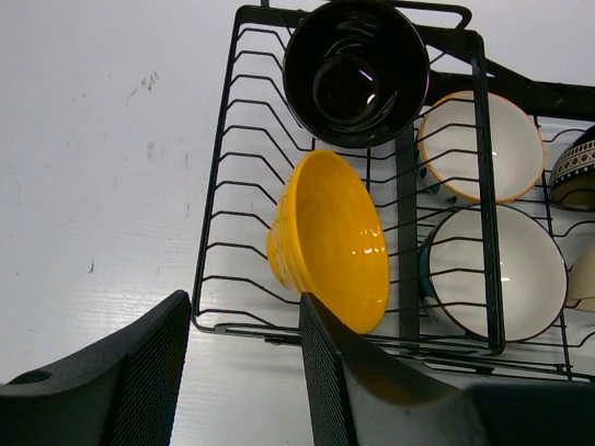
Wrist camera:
Measured from the fingertips, the orange-yellow bowl near (325, 243) is 6.7 inches away.
The depth of the cream bowl near (516, 139) is 15.1 inches.
Relative to the end effector, the cream bowl near (516, 139) falls on the right.
